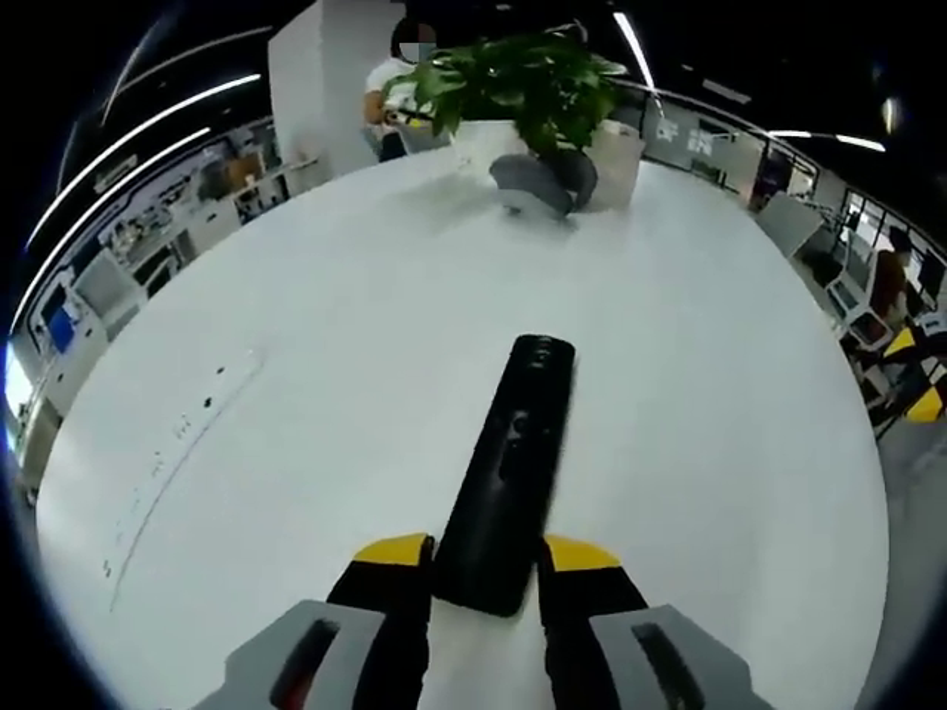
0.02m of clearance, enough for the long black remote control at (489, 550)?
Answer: No.
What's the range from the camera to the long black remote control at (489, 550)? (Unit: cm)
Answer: 10cm.
